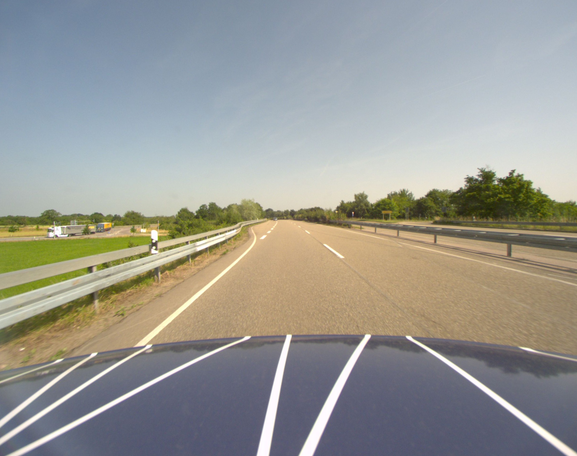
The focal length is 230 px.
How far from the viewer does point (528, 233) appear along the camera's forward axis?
1773cm

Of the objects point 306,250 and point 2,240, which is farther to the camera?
point 2,240

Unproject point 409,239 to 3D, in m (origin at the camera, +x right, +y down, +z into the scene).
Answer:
(8.30, 0.77, 16.01)

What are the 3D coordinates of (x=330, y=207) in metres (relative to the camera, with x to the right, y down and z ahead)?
(7.70, -3.69, 42.56)

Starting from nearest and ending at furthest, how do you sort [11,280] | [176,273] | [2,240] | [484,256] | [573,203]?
1. [176,273]
2. [484,256]
3. [11,280]
4. [573,203]
5. [2,240]

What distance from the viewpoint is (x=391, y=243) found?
40.6ft

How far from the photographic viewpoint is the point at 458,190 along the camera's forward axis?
5442 cm

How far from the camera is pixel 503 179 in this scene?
31.0m

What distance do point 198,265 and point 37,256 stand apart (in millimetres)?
56514

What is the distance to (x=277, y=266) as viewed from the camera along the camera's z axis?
7.78 metres

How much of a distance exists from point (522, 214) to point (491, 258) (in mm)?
30308

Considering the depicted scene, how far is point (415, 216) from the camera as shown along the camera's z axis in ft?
258

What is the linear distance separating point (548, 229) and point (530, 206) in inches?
467

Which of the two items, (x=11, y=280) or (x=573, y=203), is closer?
(x=11, y=280)

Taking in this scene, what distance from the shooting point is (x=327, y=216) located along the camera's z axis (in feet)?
129

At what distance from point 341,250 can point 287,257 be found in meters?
2.90

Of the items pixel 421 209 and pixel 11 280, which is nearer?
pixel 11 280

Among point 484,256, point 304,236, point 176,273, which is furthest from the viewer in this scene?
point 304,236

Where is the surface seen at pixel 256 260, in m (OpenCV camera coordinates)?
(-1.22, 1.23, 9.06)

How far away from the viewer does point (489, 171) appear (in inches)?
1382

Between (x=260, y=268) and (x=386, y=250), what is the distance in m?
6.00

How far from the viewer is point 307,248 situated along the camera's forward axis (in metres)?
12.1

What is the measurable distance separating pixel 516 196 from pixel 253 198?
55711 millimetres
